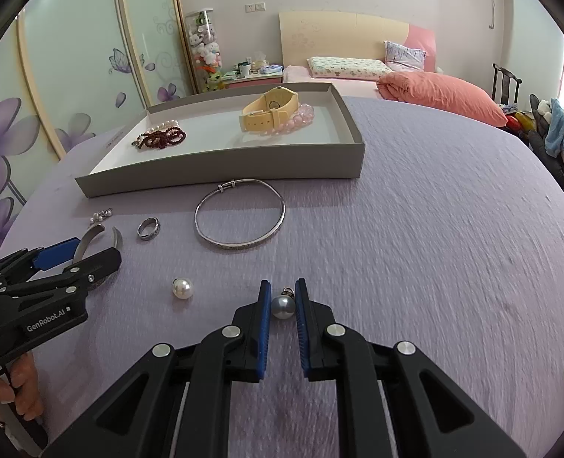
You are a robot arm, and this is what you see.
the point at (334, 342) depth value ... 0.068 m
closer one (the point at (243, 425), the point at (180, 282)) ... The point at (243, 425)
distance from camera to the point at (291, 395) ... 0.091 m
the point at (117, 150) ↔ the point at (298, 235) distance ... 0.310 m
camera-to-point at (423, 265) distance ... 0.131 m
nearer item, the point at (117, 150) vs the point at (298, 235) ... The point at (298, 235)
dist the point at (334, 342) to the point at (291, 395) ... 0.052 m
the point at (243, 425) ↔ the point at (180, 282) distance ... 0.090 m
